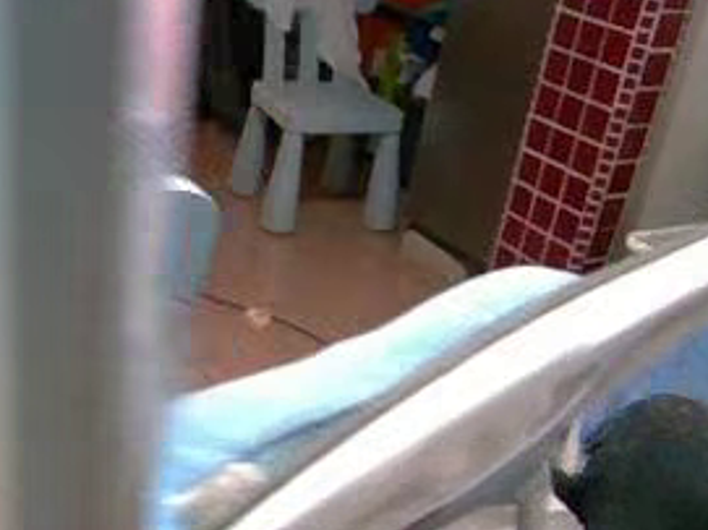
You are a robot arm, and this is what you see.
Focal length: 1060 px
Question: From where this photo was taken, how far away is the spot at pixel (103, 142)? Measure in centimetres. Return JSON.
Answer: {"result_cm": 24.1}

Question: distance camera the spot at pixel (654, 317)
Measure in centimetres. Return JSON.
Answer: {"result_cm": 41.2}

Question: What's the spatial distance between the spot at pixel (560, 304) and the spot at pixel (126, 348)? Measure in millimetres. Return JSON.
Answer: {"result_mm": 180}

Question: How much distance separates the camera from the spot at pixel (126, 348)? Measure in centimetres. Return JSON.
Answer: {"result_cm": 26.3}

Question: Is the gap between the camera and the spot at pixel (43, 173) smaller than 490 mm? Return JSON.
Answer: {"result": true}

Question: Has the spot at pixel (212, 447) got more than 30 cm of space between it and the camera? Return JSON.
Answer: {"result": true}

